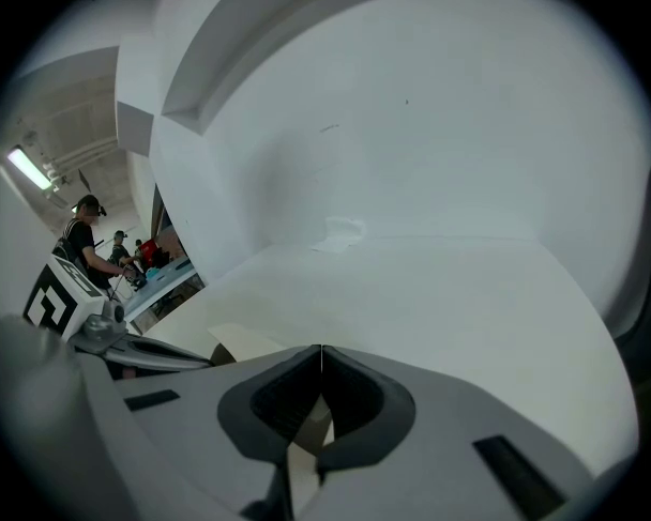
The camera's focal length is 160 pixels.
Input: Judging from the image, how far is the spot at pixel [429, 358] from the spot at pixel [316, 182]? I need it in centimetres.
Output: 42.6
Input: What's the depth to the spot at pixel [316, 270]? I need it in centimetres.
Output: 34.1
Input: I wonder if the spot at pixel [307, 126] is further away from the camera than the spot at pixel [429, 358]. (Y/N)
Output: Y.
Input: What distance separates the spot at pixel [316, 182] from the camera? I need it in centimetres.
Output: 40.1
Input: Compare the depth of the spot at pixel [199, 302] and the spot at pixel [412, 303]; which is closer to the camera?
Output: spot at pixel [412, 303]
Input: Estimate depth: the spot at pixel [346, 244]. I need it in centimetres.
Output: 40.8
